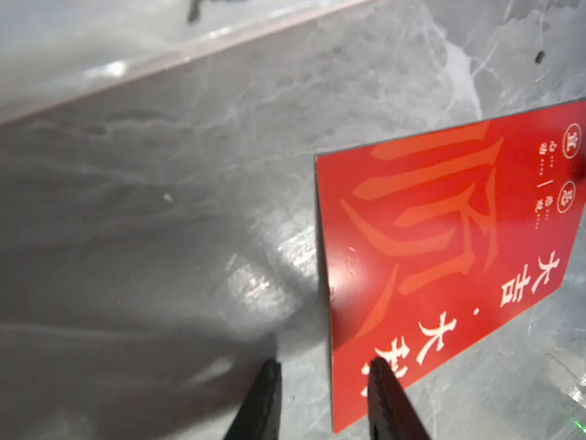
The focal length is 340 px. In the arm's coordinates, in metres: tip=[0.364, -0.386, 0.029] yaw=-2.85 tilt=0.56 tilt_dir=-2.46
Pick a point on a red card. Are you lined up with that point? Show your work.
Red card: pixel (452, 209)
Going straight down, the gripper lands at: (312, 354)
Offset right in the picture ≈ 0.055 m
Offset up in the picture ≈ 0.036 m
Picture right, in the arm's axes = (cos(yaw), sin(yaw)) = (cos(-2.85), sin(-2.85)) = (-0.958, -0.287)
Picture up, in the arm's axes = (-sin(yaw), cos(yaw)) = (0.287, -0.958)
Move = offset right × picture right + offset up × picture up = 0.055 × (-0.958, -0.287) + 0.036 × (0.287, -0.958) = (-0.042, -0.050) m
Target = tip + move = (0.364, -0.386) + (-0.042, -0.050) = (0.322, -0.436) m
Length of the move = √((-0.042)² + (-0.050)²) = 0.065 m
Lined up (within 0.02 m)? 0.065 ≥ 0.02, so no
